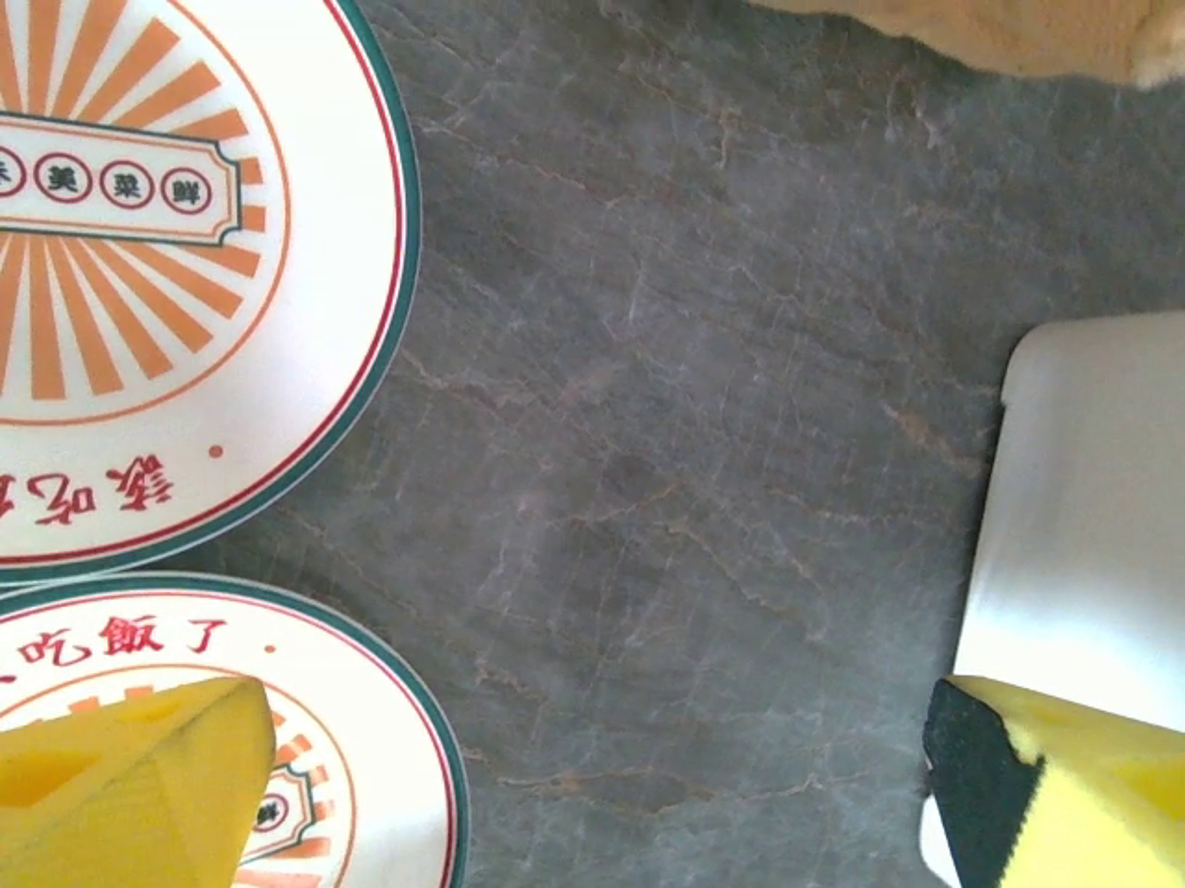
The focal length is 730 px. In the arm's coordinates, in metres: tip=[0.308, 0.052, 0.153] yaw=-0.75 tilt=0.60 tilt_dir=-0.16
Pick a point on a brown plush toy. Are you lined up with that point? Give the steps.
Brown plush toy: at (1117, 41)
Where the gripper would land if lowered vertically: (361, 512)
Gap right in the image ≈ 0.178 m
Gap up in the image ≈ 0.124 m
Image right, in the arm's axes = (cos(yaw), sin(yaw)) = (cos(-0.75), sin(-0.75)) = (0.732, -0.682)
Image up, in the arm's axes = (-sin(yaw), cos(yaw)) = (0.682, 0.732)
Move = gap right × image right + gap up × image up = 0.178 × (0.732, -0.682) + 0.124 × (0.682, 0.732) = (0.215, -0.031) m
New position = tip + move = (0.308, 0.052) + (0.215, -0.031) = (0.523, 0.021) m
Distance to move = √(0.215² + (-0.031)²) = 0.217 m
Lined up (within 0.02 m)? 0.217 ≥ 0.02, so no
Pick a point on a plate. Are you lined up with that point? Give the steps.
Plate: at (212, 189)
Where the gripper would land if lowered vertically: (361, 512)
Gap right in the image ≈ -0.034 m
Gap up in the image ≈ 0.089 m
Image right, in the arm's axes = (cos(yaw), sin(yaw)) = (cos(-0.75), sin(-0.75)) = (0.732, -0.682)
Image up, in the arm's axes = (-sin(yaw), cos(yaw)) = (0.682, 0.732)
Move = gap right × image right + gap up × image up = -0.034 × (0.732, -0.682) + 0.089 × (0.682, 0.732) = (0.036, 0.088) m
New position = tip + move = (0.308, 0.052) + (0.036, 0.088) = (0.344, 0.140) m
Distance to move = √(0.036² + 0.088²) = 0.095 m
Lined up (within 0.02 m)? 0.095 ≥ 0.02, so no
